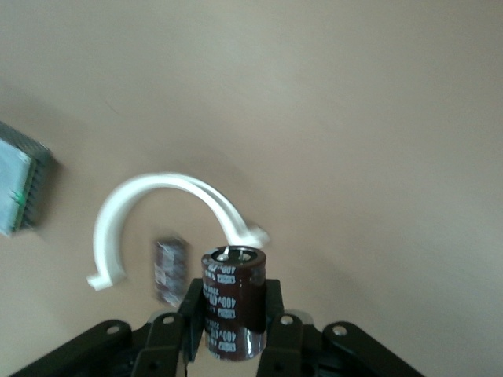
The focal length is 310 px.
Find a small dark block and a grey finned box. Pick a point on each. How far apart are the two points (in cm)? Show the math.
Small dark block: pixel (169, 271), depth ≈ 30.1 cm
Grey finned box: pixel (22, 188), depth ≈ 32.1 cm
Gap across the image ≈ 18.2 cm
Depth gap = 32.1 - 30.1 = 2.0 cm
Total distance = √(gap across the image² + depth gap²) = √(18.2² + 2.0²) = 18.3 cm
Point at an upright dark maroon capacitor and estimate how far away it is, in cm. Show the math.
Position in the image: (233, 302)
Opposite edges: (233, 246), (233, 360)
Span in pixels = 360 - 246 = 114 px
Physical span ≈ 5.1 cm
Distance from the camera = focal length · physical span / span in pixels = 310 · 5.1 / 114 = 13.9 cm
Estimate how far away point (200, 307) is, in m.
0.141
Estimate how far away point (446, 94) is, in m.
0.247
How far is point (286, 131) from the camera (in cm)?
28.1
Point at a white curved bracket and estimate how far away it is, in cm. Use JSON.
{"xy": [110, 225], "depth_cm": 32.5}
